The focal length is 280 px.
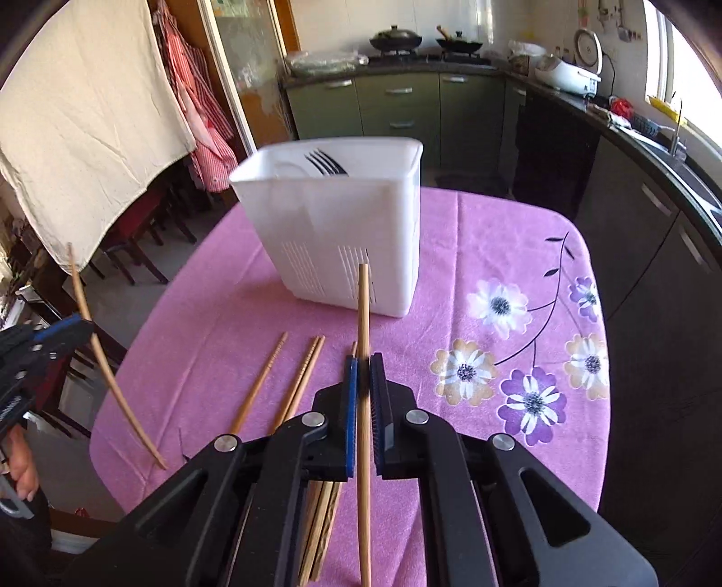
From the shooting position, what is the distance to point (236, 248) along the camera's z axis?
1.265 feet

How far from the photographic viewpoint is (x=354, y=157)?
0.202 meters

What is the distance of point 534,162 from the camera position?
1024mm

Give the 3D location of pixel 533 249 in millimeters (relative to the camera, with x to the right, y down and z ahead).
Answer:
(222, -62, 300)

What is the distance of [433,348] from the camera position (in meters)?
0.246

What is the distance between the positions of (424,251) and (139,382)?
402 mm

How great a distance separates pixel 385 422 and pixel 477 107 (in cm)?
177.2

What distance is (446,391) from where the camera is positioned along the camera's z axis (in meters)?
0.220

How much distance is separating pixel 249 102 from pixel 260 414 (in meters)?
1.306

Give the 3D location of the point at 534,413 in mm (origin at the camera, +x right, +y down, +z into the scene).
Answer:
(152, 100, 191)

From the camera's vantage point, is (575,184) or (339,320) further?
(575,184)

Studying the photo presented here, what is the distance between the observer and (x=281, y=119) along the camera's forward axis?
1.302 m

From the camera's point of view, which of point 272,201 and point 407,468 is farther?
point 272,201

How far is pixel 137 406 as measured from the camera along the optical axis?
0.797ft

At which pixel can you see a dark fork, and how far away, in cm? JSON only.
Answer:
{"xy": [325, 164], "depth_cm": 21.0}

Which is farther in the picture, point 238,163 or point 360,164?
point 238,163

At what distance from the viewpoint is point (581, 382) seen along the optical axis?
0.193 m

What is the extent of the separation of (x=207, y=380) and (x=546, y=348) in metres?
0.349
